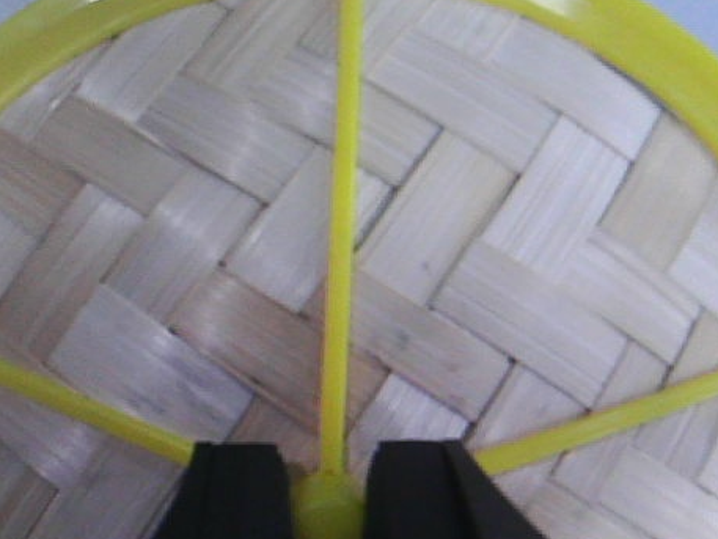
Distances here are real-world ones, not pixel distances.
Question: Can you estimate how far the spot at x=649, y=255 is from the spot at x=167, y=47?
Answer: Around 9.7 cm.

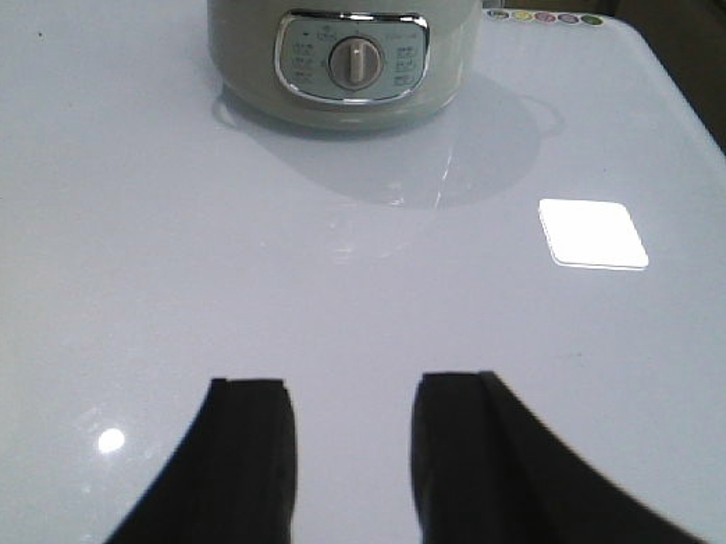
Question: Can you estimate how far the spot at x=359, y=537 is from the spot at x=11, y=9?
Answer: Around 66.1 cm.

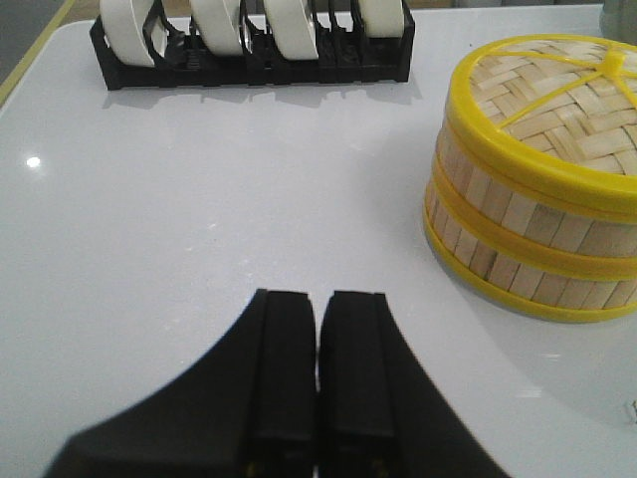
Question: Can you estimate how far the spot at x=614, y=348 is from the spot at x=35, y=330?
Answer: Around 45.6 cm.

